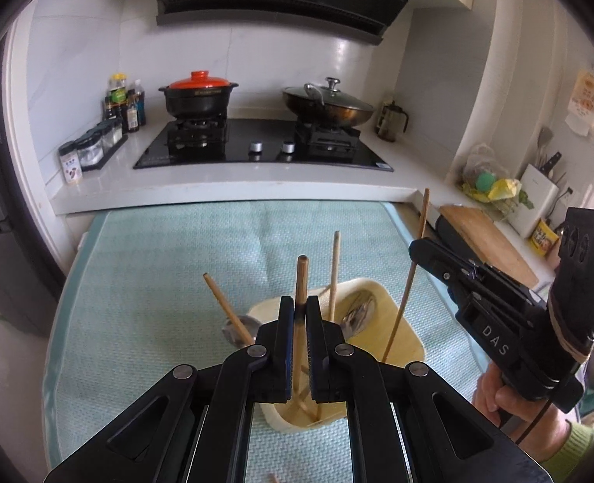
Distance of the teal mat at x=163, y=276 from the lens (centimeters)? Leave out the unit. 36.8
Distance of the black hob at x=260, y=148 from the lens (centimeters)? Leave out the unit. 61.2
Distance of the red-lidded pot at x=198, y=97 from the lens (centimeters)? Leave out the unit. 55.2
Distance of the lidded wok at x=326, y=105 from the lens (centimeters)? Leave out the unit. 60.1
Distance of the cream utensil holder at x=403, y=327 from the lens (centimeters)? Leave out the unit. 23.4
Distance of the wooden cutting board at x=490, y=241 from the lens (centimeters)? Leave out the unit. 47.6
